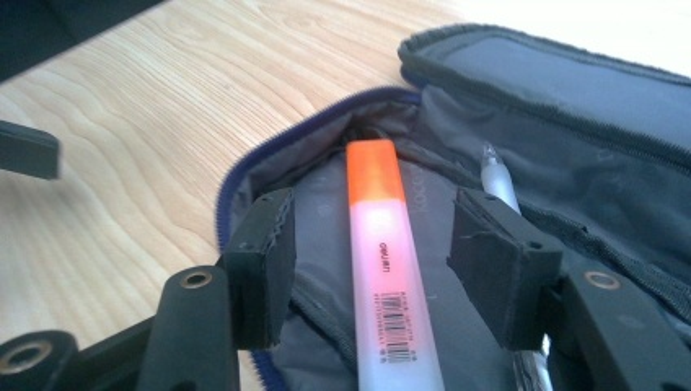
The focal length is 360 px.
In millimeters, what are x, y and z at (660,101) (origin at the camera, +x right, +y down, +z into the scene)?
(137, -40, 152)

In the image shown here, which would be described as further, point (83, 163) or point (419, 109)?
point (83, 163)

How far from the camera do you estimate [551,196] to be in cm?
15.3

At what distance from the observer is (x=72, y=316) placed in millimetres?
164

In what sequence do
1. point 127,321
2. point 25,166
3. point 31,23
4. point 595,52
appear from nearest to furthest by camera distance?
1. point 127,321
2. point 25,166
3. point 595,52
4. point 31,23

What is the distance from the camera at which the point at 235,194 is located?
0.456ft

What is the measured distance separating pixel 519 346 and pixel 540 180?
0.101 m

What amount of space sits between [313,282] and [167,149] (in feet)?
0.475

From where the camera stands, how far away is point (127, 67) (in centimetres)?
29.2

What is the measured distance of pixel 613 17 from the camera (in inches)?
9.57

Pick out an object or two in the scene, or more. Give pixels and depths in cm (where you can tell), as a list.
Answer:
- white highlighter [383,269]: 12.7 cm
- clear-tipped pen [499,184]

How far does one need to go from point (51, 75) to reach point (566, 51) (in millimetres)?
393

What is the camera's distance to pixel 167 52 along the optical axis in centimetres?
29.7

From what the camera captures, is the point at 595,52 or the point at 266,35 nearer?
the point at 595,52

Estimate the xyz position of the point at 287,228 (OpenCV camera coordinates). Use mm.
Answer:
(-14, 9, 90)

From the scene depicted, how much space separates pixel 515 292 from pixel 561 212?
0.097 metres

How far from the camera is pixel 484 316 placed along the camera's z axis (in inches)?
3.30

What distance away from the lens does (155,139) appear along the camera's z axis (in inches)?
9.13
